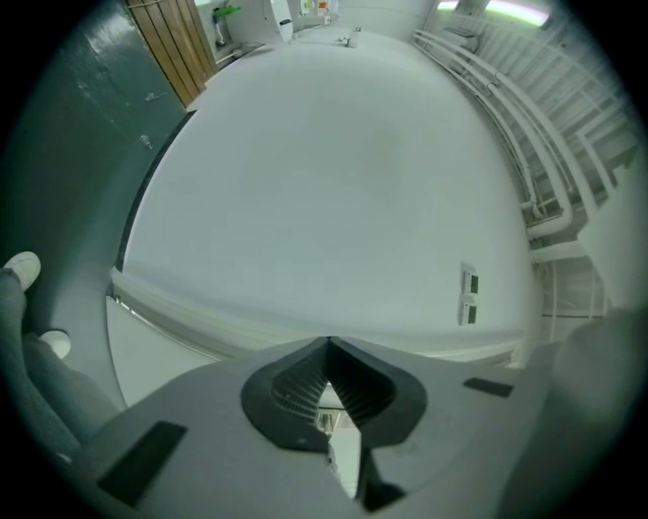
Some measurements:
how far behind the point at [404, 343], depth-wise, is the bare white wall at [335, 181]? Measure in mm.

approx. 64 millimetres

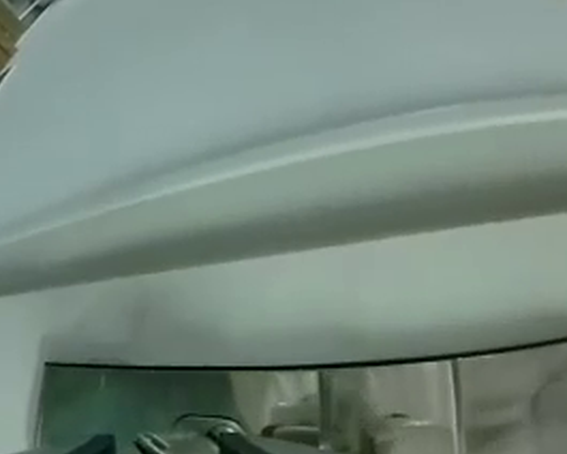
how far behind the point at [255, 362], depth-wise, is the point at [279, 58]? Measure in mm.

approx. 217 millimetres

